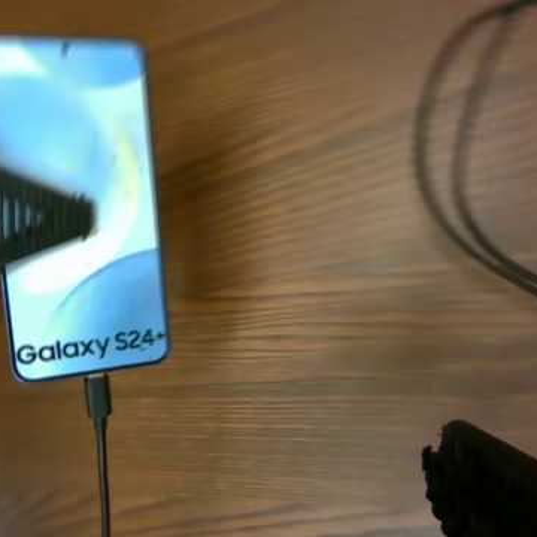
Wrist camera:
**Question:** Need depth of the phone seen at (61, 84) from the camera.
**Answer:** Approximately 23.2 centimetres.

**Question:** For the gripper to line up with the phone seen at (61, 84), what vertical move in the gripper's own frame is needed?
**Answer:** 5.5 centimetres up.

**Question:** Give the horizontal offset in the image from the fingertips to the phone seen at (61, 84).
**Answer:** 7.0 centimetres to the left.

